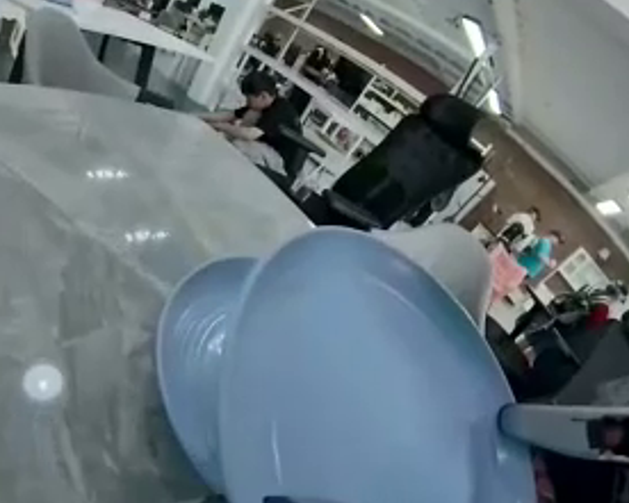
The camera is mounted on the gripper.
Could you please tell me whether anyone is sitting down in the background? Yes, a person in a dark top is sitting in the background.
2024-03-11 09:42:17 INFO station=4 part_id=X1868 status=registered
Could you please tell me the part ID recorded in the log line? X1868
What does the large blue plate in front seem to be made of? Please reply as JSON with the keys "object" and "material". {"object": "large blue plate", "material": "smooth, glossy plastic or ceramic"}
what is distance between the spot at pixel (422, 351) and the held plate at (368, 397)
Report lengths in cm. Around 5.8 cm
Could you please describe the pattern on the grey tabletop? The grey tabletop has a mottled pattern with pale, vein-like streaks.
Give the depth of the spot at pixel (55, 124) relative to the camera. Report lengths in cm. Around 35.6 cm
